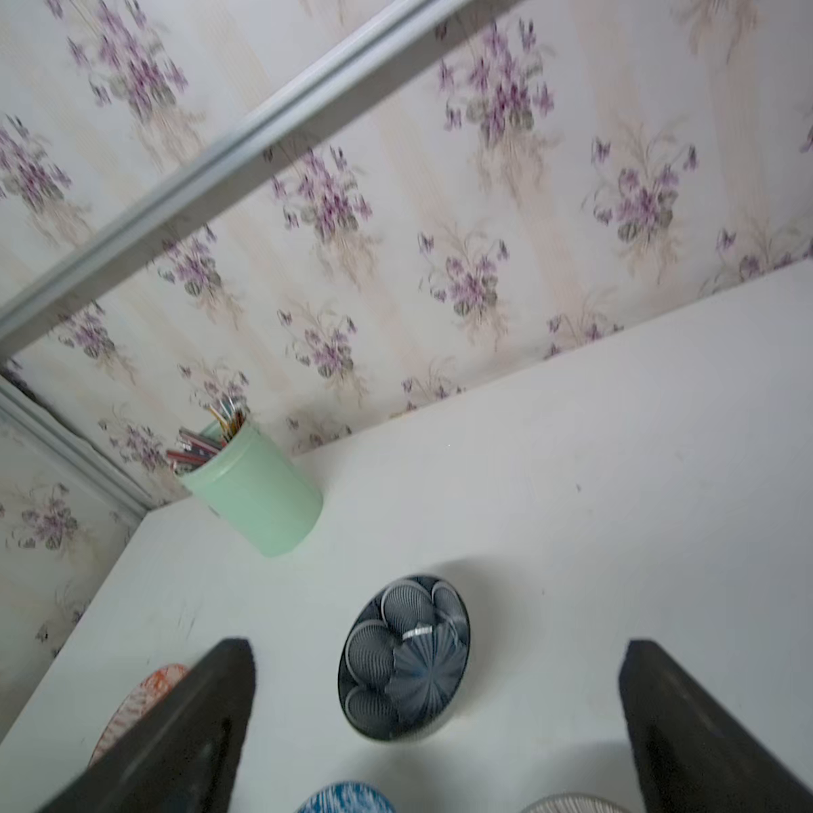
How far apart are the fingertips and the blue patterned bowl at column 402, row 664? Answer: 32.8 centimetres
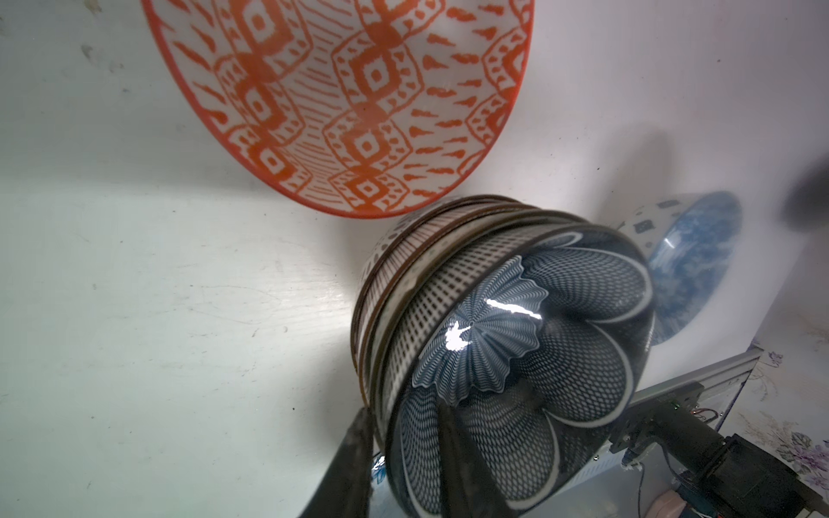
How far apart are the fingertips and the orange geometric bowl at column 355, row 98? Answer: 12.7 centimetres
